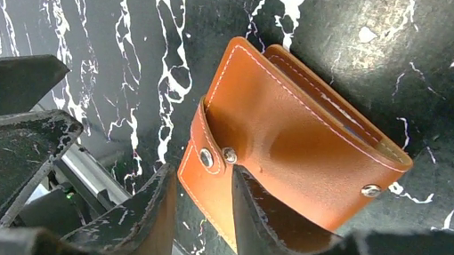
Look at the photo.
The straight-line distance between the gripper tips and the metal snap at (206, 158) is 1.6 cm.
